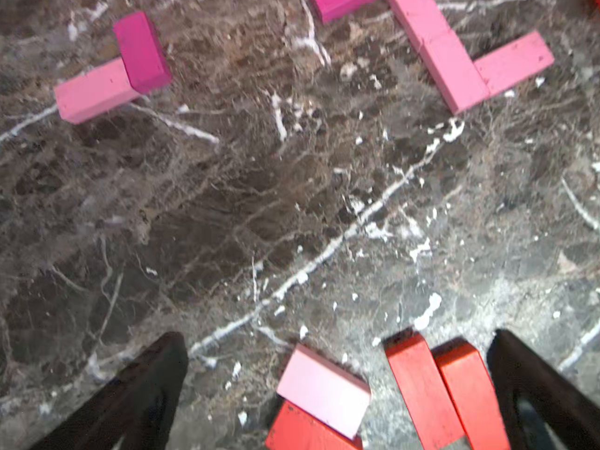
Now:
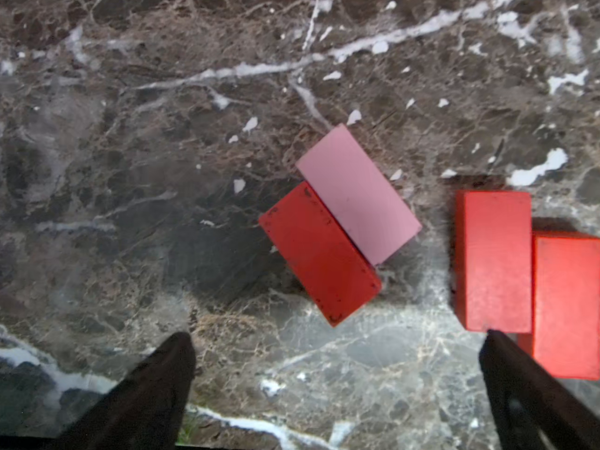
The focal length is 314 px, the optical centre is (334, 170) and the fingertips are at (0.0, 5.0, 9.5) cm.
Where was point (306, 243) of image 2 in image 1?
[302, 446]
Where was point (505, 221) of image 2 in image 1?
[418, 367]
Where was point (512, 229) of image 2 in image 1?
[425, 370]
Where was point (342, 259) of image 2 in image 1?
[329, 445]
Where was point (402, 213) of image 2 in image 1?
[355, 392]
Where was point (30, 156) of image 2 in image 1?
out of view
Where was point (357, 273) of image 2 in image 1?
out of view
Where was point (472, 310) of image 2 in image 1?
[424, 438]
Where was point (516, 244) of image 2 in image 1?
[432, 379]
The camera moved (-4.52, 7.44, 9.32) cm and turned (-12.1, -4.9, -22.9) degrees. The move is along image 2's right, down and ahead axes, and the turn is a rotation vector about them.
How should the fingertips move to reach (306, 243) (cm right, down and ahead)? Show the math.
In image 1: (302, 446)
Lens distortion: small, but non-square pixels can throw off triangulation
Depth by eye ≈ 14.8 cm
Right of the camera ≈ -1.4 cm
Down from the camera ≈ 3.3 cm
From the fingertips = (right, down, depth) - fingertips = (-1.4, 3.3, 14.8) - (0.0, 5.0, 9.5) = (-1.4, -1.7, 5.3) cm
Between the fingers? no
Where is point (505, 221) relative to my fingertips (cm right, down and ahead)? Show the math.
In image 1: (418, 367)
Lens distortion: small
With the camera's turn undone = (418, 367) rotated by (12.1, 4.9, 22.9) degrees = (372, 308)
Disparity in x = 372 - 505 = -133 px
Pixels from centre = 372 - 334 = 38 px
Depth = (focal length · move right - pixels from centre · move ahead) / disparity = (314 · (-4.52) - 38 · 9.32) / (-133) = (-1419.28 - 354.16) / (-133) = -1773.44 / (-133) = 13.3 cm
Right of the camera = (x - centre x) · depth / focal length = (505 - 334) · 13.3 / 314 = 7.2 cm
Down from the camera = (y - centre y) · depth / focal length = (221 - 170) · 13.3 / 314 = 2.2 cm
From the fingertips = (right, down, depth) - fingertips = (7.2, 2.2, 13.3) - (0.0, 5.0, 9.5) = (7.2, -2.8, 3.8) cm
Between the fingers? no
